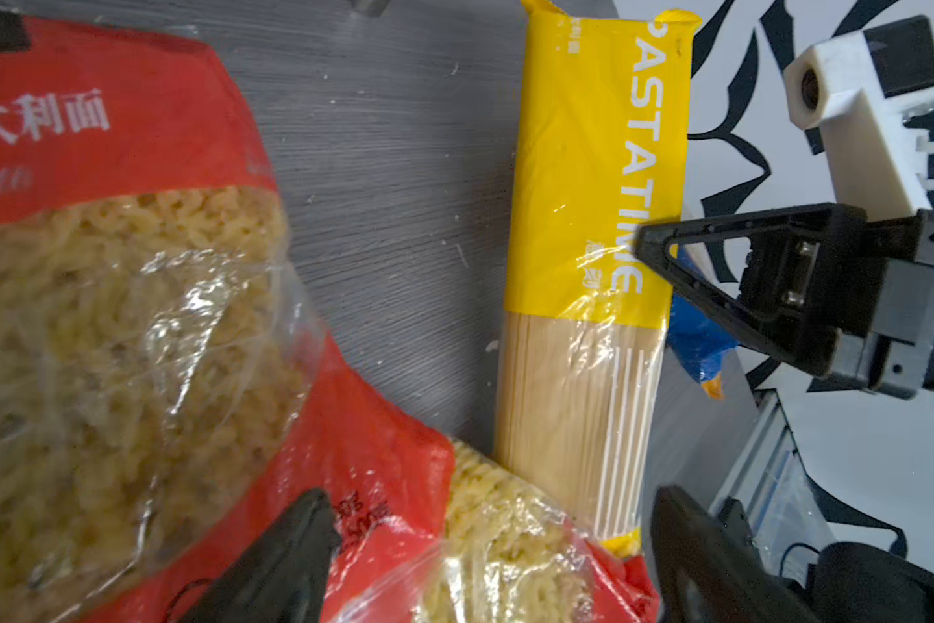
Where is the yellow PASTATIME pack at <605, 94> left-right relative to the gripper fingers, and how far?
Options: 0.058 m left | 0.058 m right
0.058 m right

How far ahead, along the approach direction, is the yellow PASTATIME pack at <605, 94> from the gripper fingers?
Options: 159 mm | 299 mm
159 mm

